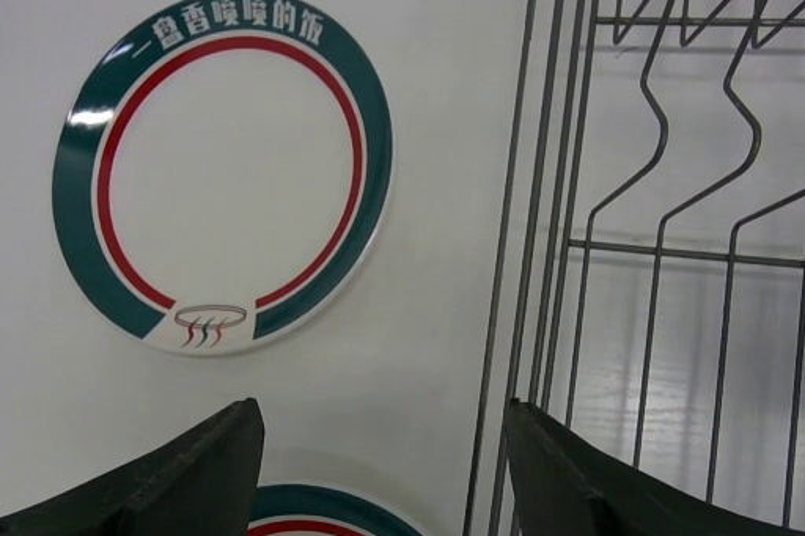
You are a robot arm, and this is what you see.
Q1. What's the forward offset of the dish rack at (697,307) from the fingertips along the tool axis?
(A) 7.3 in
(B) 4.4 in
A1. B

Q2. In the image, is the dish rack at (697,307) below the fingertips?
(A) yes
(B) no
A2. B

